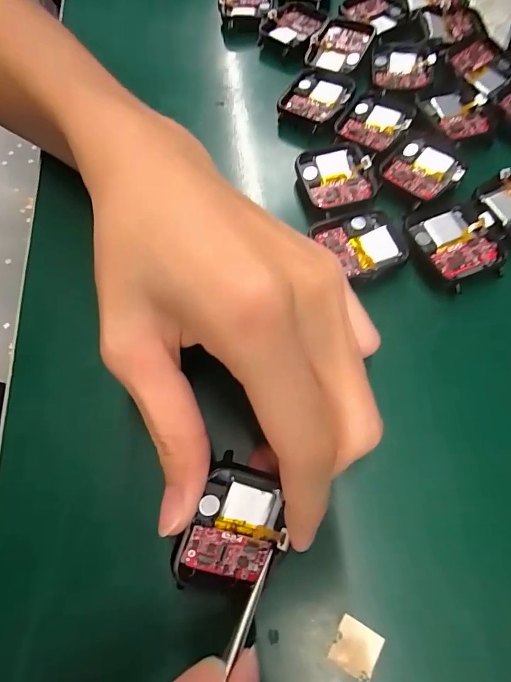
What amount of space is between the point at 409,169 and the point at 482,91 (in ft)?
0.25

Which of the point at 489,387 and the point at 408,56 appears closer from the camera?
the point at 489,387

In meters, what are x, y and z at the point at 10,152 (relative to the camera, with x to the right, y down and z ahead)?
(-0.847, -0.650, 1.281)

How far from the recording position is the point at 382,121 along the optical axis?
21.5 cm

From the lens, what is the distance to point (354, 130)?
0.699 feet

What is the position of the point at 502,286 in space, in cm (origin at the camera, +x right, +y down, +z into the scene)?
(12.3, -2.7, 18.5)

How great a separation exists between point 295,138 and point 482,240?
4.75 inches

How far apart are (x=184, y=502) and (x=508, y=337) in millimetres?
183

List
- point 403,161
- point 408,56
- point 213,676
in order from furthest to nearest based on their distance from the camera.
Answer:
point 408,56 → point 403,161 → point 213,676

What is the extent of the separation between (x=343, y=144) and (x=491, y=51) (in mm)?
121

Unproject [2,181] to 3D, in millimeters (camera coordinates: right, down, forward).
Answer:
(-900, -566, 1318)

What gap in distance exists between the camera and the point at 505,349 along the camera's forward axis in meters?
0.20

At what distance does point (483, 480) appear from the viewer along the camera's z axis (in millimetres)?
216

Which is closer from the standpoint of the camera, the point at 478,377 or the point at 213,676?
the point at 213,676

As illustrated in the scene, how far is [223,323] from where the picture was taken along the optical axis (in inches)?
3.88

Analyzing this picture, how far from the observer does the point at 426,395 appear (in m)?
0.22

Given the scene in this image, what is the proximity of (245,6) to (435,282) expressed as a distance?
248mm

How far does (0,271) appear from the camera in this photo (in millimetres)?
1125

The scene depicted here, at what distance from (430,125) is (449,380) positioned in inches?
5.71

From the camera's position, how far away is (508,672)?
0.19 m

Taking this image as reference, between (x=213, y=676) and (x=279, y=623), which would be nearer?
(x=213, y=676)

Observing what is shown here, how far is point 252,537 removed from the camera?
0.443 ft

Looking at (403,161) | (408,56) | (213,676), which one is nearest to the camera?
(213,676)
